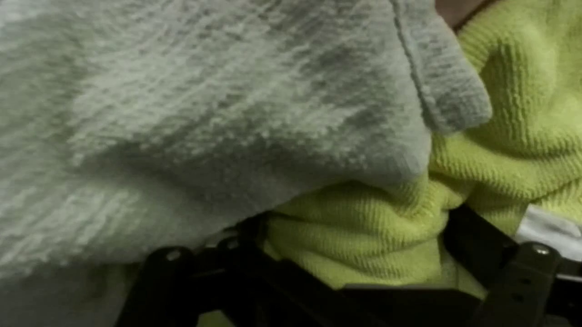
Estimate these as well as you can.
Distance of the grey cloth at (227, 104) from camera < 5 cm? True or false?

False.

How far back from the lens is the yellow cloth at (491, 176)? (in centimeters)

11

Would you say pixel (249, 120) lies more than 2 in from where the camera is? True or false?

True.

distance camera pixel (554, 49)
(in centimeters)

10

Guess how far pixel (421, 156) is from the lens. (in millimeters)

94

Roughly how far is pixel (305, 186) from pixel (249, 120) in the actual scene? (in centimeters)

3

